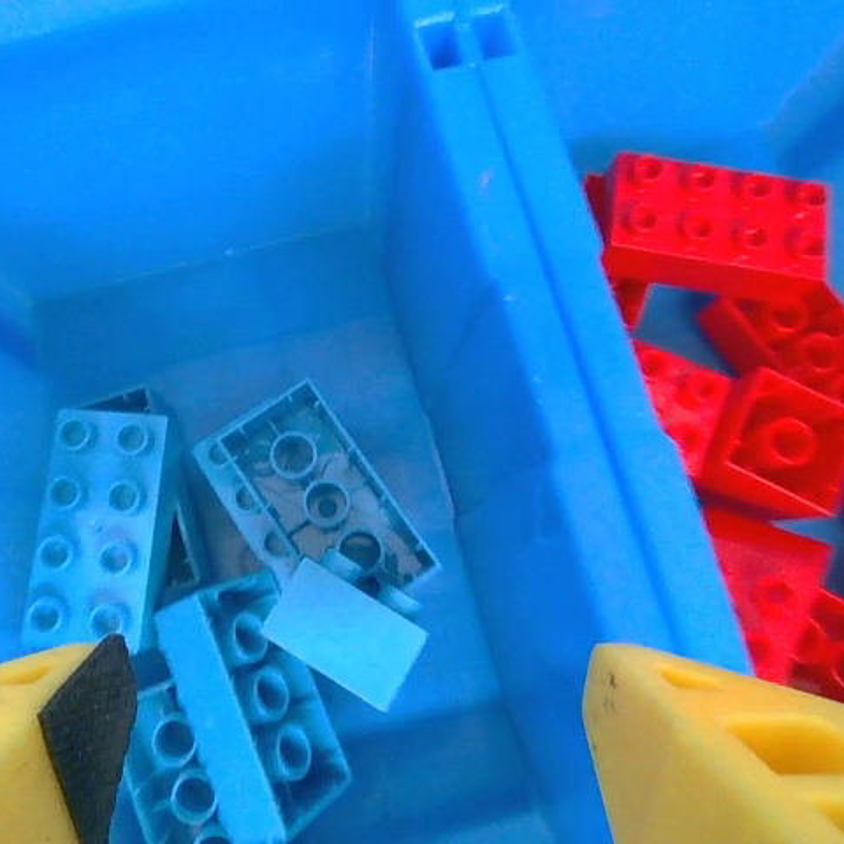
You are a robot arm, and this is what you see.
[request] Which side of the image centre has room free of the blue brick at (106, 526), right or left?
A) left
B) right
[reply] B)
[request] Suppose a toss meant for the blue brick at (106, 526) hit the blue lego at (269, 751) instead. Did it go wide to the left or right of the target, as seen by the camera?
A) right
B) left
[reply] A)
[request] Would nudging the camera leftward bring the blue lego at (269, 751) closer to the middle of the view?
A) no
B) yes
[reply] B)
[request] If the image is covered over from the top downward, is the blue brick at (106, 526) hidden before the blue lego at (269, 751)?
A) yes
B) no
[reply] A)
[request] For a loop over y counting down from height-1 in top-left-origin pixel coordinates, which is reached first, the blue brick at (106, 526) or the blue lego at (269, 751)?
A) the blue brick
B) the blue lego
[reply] B)
